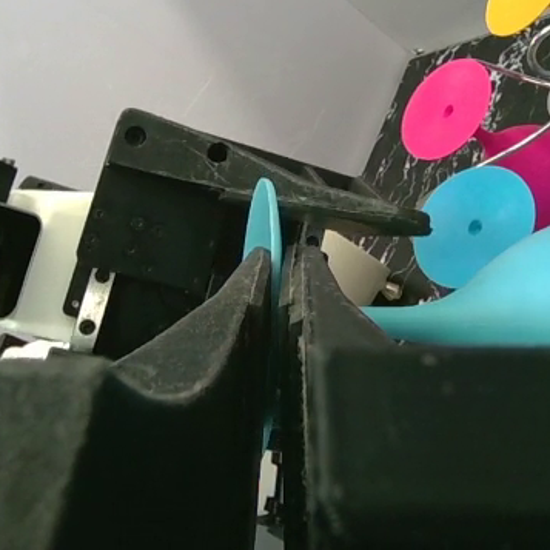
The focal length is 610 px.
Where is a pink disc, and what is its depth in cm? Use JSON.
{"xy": [447, 105], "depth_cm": 41.3}
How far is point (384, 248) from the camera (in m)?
0.940
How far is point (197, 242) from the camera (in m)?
0.229
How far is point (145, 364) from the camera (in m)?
0.076
